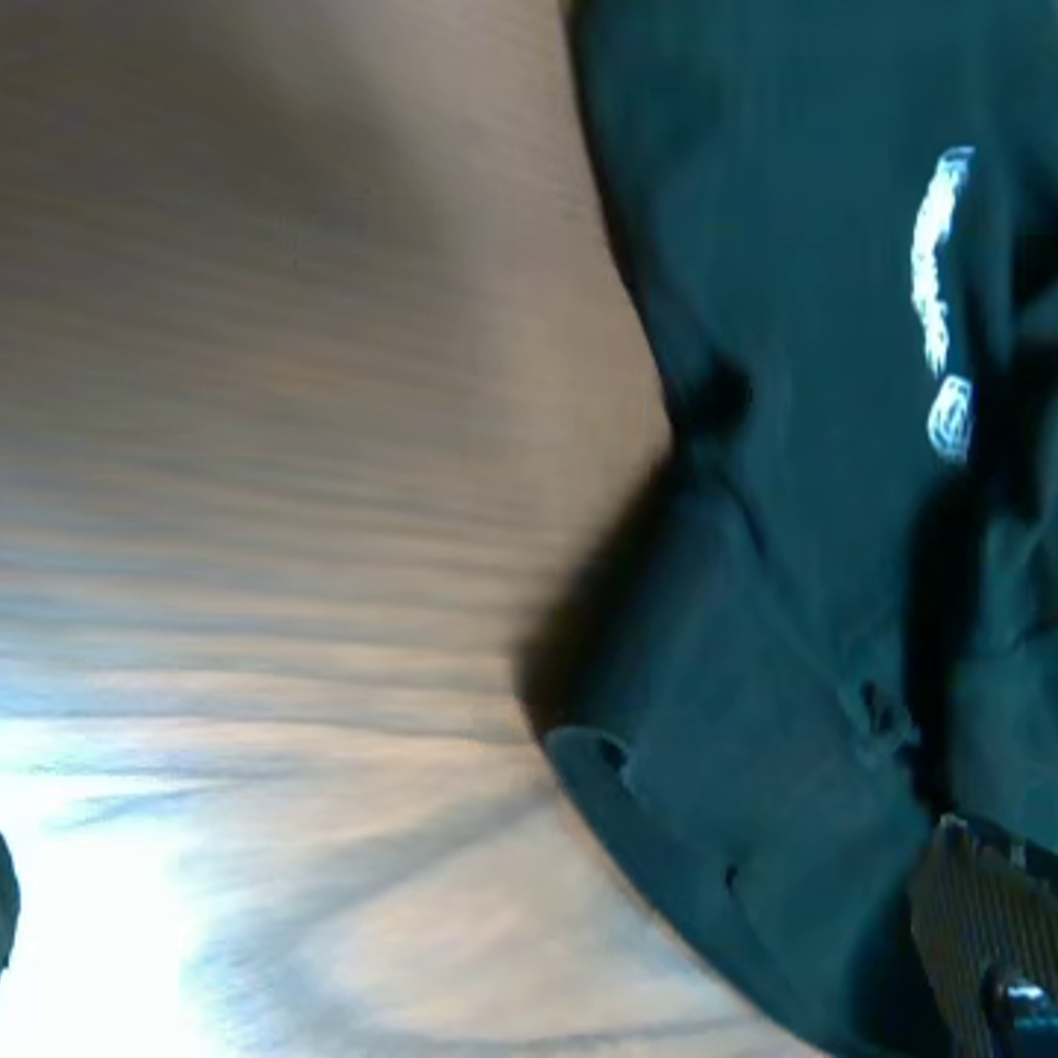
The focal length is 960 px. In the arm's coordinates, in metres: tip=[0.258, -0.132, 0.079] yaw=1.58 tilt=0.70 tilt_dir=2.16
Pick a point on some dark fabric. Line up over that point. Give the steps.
Dark fabric: pixel (1021, 333)
Going straight down, the gripper lands at: (174, 679)
Gap right in the picture ≈ 0.268 m
Gap up in the picture ≈ 0.078 m
Picture right, in the arm's axes = (cos(yaw), sin(yaw)) = (cos(1.58), sin(1.58)) = (-0.009, 1.000)
Picture up, in the arm's axes = (-sin(yaw), cos(yaw)) = (-1.000, -0.009)
Move = gap right × picture right + gap up × picture up = 0.268 × (-0.009, 1.000) + 0.078 × (-1.000, -0.009) = (-0.080, 0.267) m
Goal = tip + move = (0.258, -0.132) + (-0.080, 0.267) = (0.178, 0.135) m
Distance to move = √((-0.080)² + 0.267²) = 0.279 m
Lined up already (within 0.02 m)? 0.279 ≥ 0.02, so no
